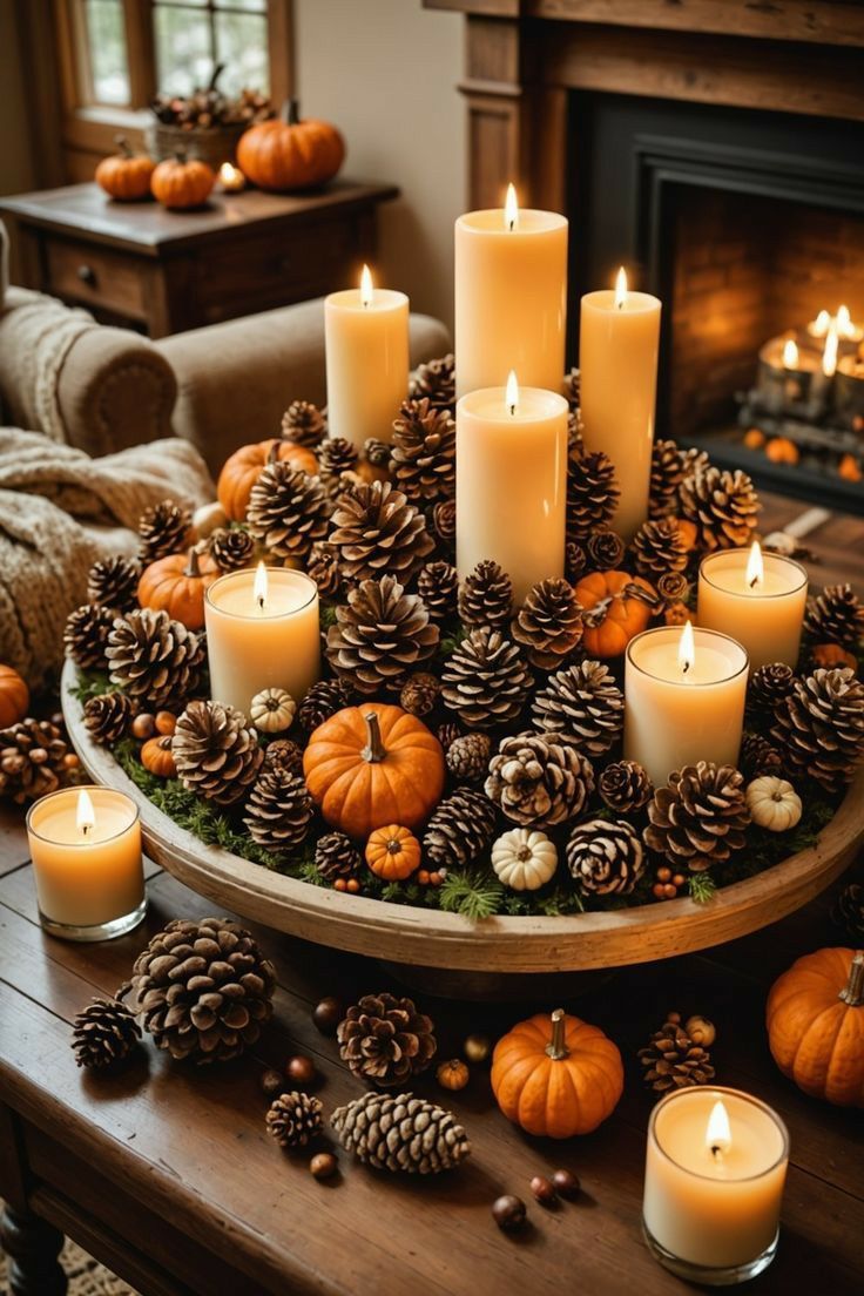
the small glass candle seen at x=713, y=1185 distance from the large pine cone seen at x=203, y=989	34 centimeters
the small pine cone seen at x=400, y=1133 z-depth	123 centimeters
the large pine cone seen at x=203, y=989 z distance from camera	131 centimeters
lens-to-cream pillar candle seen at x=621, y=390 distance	143 centimeters
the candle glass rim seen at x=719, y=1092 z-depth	118 centimeters
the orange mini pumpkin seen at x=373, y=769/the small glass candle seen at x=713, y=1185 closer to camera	The small glass candle
